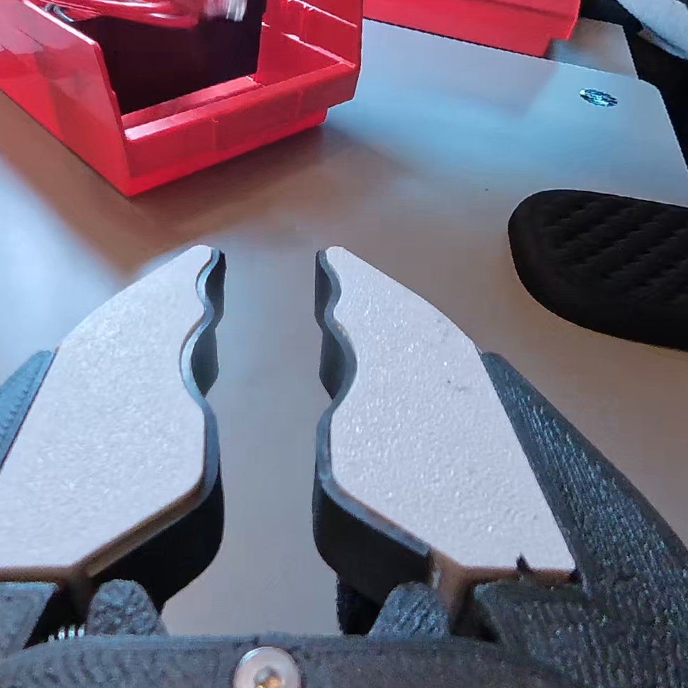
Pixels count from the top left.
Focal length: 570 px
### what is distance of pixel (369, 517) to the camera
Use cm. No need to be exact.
7 cm

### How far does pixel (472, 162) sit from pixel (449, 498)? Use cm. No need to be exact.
42 cm

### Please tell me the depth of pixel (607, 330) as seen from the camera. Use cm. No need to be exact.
34 cm

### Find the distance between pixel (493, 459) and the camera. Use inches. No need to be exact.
3 in

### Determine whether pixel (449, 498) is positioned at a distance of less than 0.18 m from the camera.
yes

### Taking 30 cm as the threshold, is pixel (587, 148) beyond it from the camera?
yes

